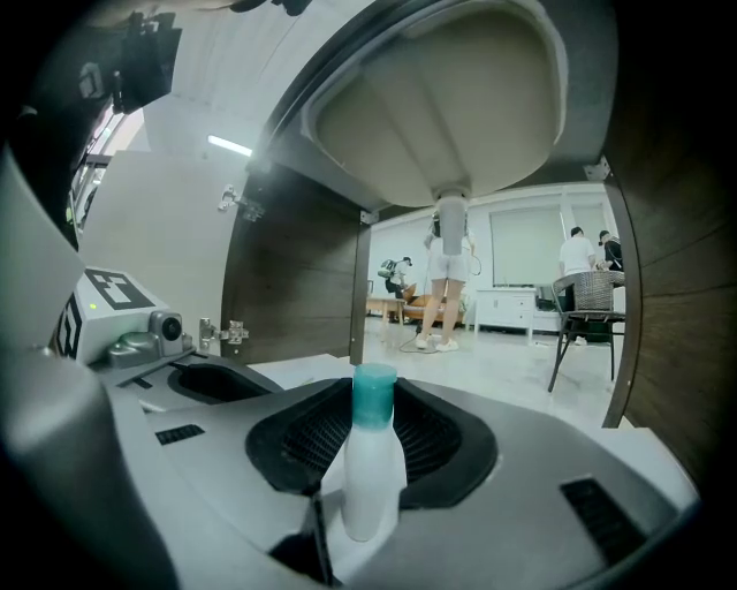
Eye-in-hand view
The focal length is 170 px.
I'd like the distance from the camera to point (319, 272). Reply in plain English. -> Point (319, 272) sits about 494 millimeters away.
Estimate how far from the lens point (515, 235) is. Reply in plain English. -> It's roughly 2830 millimeters from the lens.
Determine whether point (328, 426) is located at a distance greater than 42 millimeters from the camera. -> yes
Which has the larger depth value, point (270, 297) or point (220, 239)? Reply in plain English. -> point (270, 297)
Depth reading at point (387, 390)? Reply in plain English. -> The camera is 96 millimeters from point (387, 390).
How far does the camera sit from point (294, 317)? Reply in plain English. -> Approximately 437 millimeters.
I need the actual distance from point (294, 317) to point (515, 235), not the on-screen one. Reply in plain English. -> My estimate is 4160 millimeters.
